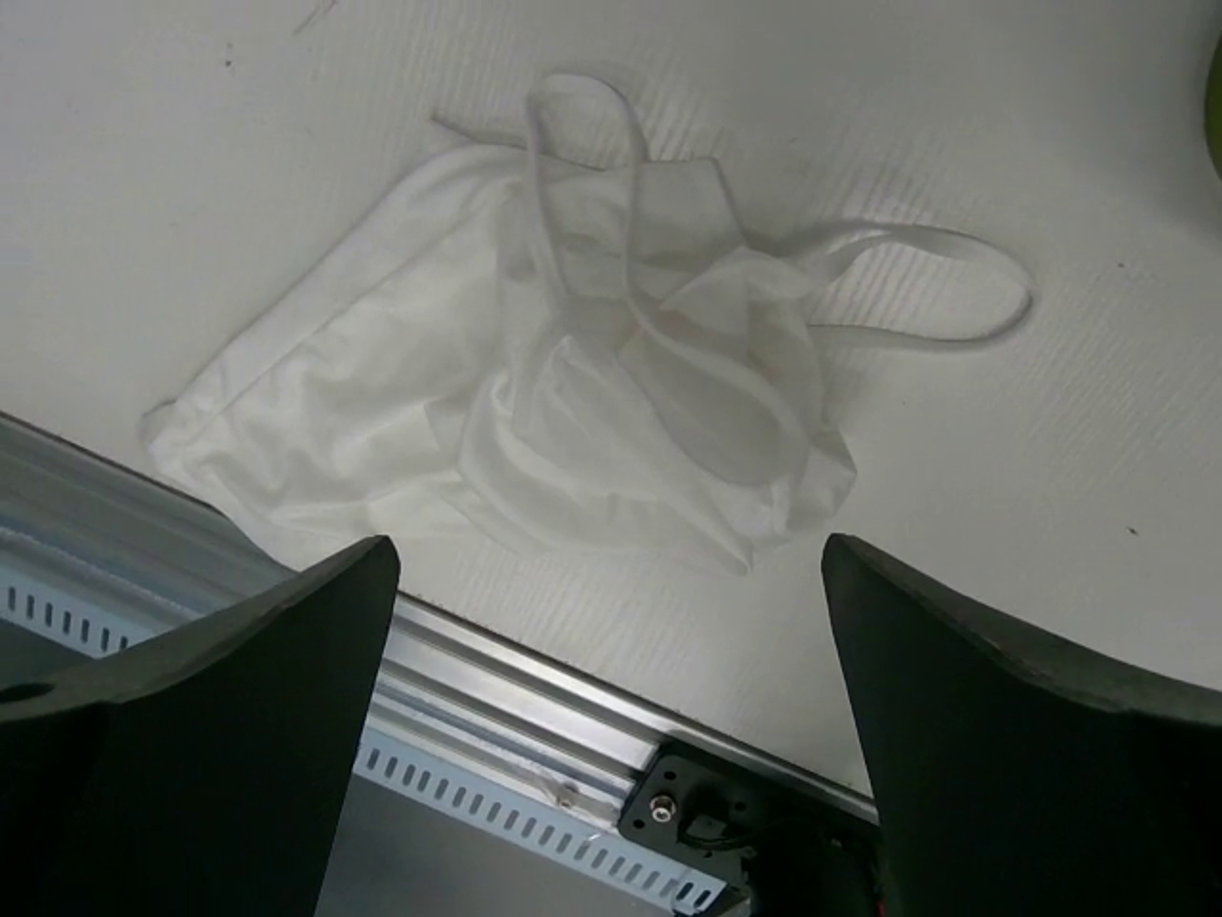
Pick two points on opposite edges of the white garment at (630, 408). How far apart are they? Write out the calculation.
Real size ≈ 20.4 cm
Opposite edges: (399, 184), (772, 545)
Size in the image = sqrt((772 - 399)^2 + (545 - 184)^2) = 519 px
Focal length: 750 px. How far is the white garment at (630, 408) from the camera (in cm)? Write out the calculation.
Depth = focal length * real size / size in the image = 750 * 20.4 / 519 = 29.5 cm
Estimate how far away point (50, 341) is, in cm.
35.1
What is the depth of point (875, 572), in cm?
12.4
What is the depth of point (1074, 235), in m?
0.274
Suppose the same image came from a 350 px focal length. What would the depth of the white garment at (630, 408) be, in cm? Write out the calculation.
Depth = focal length * real size / size in the image = 350 * 20.4 / 519 = 13.8 cm
